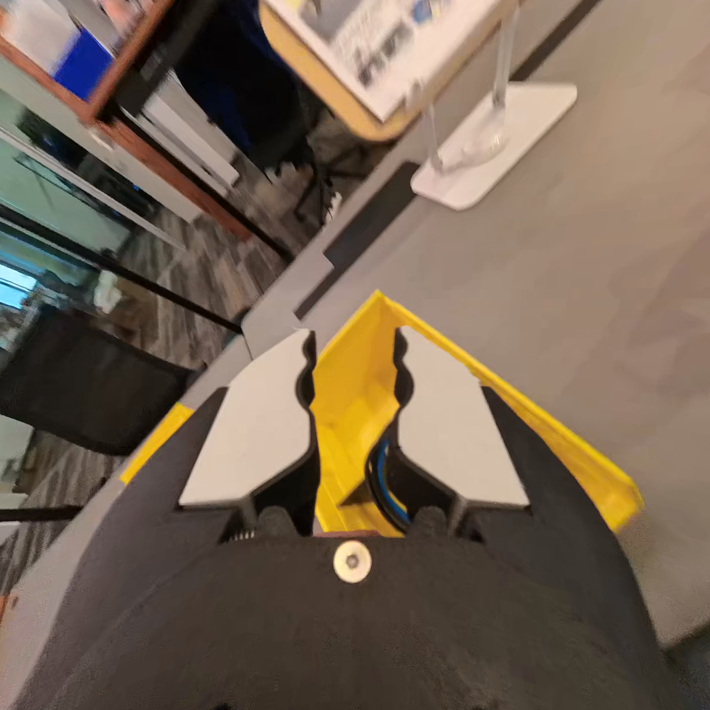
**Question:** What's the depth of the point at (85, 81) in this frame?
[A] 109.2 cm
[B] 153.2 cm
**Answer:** A

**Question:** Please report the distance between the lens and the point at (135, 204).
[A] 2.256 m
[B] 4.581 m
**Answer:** B

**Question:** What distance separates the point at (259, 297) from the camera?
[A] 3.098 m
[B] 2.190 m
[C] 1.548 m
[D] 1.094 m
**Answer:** B

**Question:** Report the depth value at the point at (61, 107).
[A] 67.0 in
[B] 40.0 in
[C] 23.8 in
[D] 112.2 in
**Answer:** D

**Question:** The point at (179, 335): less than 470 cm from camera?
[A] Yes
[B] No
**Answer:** A

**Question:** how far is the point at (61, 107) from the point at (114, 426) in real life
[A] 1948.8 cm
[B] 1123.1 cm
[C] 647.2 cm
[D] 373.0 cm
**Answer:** D

